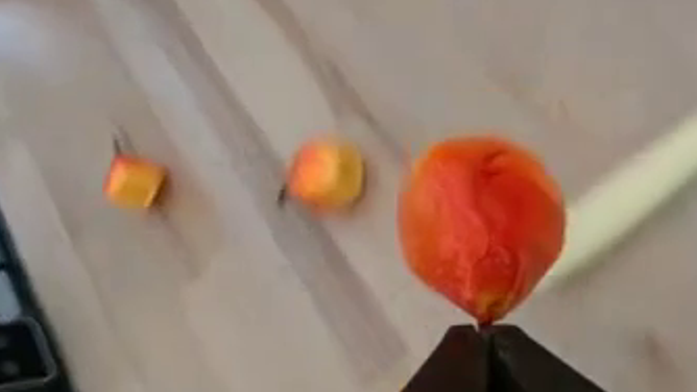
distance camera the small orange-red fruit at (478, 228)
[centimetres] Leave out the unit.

10.6

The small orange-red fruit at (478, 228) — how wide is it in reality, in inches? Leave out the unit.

1.1

